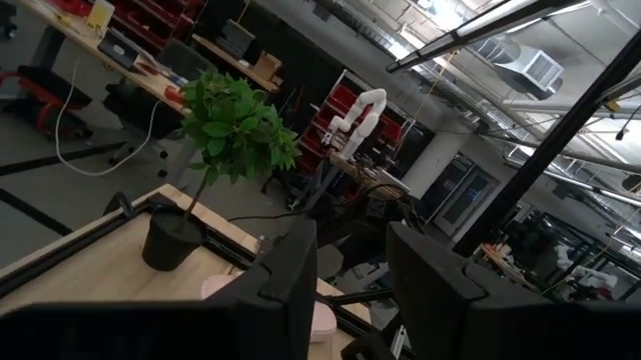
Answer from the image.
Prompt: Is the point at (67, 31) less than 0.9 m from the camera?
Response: no

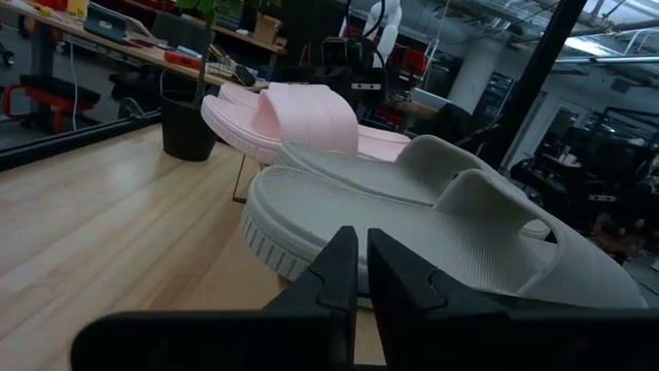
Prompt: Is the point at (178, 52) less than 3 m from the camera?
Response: yes

